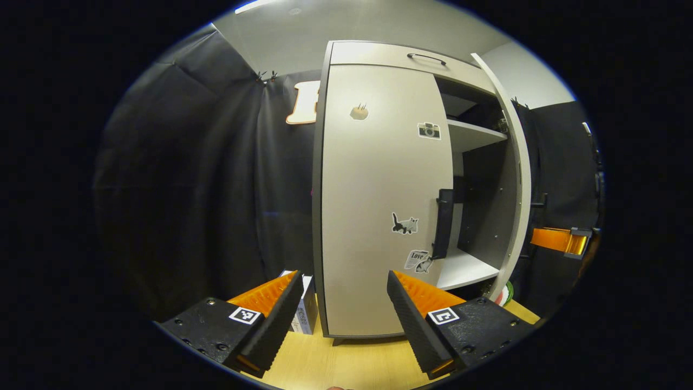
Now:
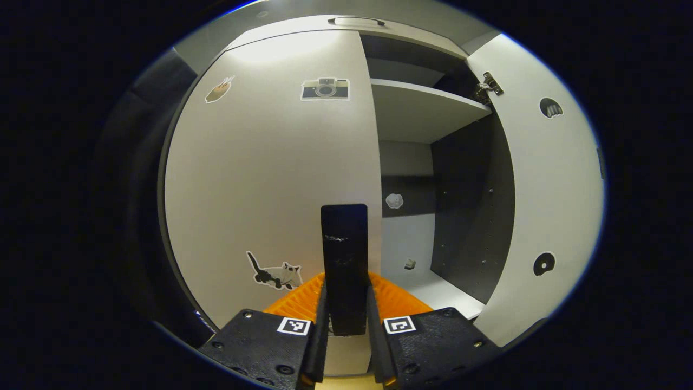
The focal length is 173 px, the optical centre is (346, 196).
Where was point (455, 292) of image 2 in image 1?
[477, 261]
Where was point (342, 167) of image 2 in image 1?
[438, 174]
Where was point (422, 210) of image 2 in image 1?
[454, 201]
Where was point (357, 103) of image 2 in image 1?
[444, 142]
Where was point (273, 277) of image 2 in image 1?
[401, 227]
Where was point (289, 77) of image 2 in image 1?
[405, 114]
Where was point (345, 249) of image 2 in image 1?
[445, 207]
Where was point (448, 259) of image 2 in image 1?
[471, 238]
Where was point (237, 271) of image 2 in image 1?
[379, 226]
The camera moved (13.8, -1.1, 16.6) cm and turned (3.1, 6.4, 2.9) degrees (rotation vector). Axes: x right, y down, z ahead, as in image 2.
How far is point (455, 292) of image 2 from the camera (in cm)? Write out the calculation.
In image 1: (477, 261)
Lens distortion: too large to triangulate
Estimated depth ≈ 28.9 cm
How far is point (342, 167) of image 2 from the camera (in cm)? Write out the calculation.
In image 1: (438, 174)
Lens distortion: too large to triangulate
Estimated depth ≈ 14.1 cm
